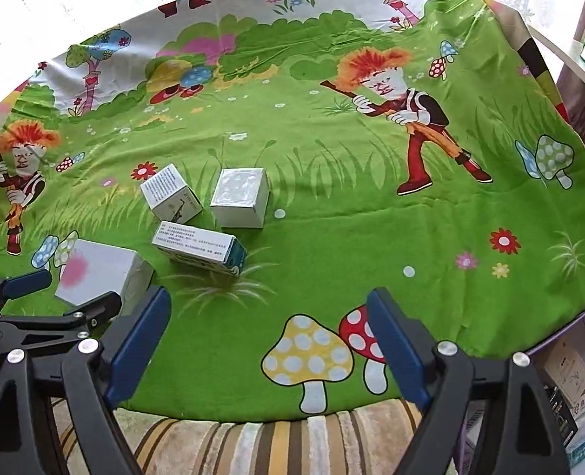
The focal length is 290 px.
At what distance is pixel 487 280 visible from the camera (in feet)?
0.653

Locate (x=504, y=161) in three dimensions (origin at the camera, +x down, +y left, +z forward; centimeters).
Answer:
(-7.4, -23.1, 23.8)

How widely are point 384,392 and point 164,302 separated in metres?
0.161

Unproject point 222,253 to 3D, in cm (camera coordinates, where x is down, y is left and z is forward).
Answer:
(1.2, 5.1, 20.8)

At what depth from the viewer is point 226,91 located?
14.92 inches

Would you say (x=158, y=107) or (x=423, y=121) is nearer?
(x=423, y=121)

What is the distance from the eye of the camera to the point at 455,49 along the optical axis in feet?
0.887

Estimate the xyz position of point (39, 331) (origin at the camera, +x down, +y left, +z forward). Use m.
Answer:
(0.058, 0.138, 0.107)

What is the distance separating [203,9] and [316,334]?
54.4cm

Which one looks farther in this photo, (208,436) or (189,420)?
(189,420)

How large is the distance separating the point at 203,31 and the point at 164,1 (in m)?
0.149

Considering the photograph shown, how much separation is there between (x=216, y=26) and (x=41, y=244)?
45.4 cm

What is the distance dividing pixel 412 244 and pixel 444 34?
30.3cm

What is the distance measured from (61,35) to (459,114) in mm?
781

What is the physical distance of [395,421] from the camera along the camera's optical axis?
0.474ft

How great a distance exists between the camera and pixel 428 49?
1.029ft

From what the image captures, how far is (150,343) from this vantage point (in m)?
0.090

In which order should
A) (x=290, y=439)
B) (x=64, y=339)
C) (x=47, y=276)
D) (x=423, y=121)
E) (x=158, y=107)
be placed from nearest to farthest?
(x=64, y=339) → (x=290, y=439) → (x=47, y=276) → (x=423, y=121) → (x=158, y=107)

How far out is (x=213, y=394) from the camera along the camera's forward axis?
188 mm

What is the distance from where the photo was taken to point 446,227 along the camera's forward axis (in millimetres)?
230

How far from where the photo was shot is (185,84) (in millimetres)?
398

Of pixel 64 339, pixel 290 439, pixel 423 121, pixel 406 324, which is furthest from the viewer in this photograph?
pixel 423 121

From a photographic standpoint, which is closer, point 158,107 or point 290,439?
point 290,439
